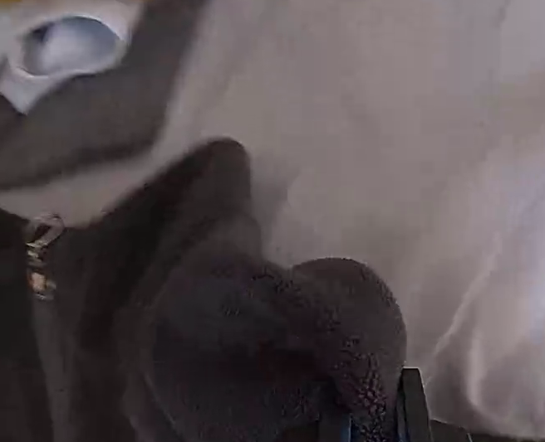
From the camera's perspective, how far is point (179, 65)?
233 mm

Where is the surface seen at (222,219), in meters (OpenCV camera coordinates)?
(-0.018, -0.001, 0.183)

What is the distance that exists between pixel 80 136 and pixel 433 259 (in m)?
0.169

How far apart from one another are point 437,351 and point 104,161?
16.5cm

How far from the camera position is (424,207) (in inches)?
6.94

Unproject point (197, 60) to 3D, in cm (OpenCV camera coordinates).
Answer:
(-3.7, -7.6, 23.3)

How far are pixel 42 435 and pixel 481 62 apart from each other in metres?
0.245

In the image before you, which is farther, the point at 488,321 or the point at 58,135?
the point at 58,135

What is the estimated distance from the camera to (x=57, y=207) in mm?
225

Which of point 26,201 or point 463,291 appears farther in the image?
point 26,201

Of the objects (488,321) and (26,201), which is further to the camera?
(26,201)

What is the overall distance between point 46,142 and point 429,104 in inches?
7.04

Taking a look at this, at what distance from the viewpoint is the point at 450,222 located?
0.557ft

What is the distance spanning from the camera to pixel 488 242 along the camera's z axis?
0.162 metres

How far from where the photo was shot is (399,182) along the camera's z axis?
0.185 metres

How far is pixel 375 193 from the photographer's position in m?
0.187

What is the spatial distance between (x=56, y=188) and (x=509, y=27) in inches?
8.54

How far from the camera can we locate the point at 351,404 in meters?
0.099

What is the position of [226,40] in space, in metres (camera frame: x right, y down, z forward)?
(-0.024, -0.086, 0.233)

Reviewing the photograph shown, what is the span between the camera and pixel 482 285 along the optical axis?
15.9 cm

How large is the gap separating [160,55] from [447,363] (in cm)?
18.8
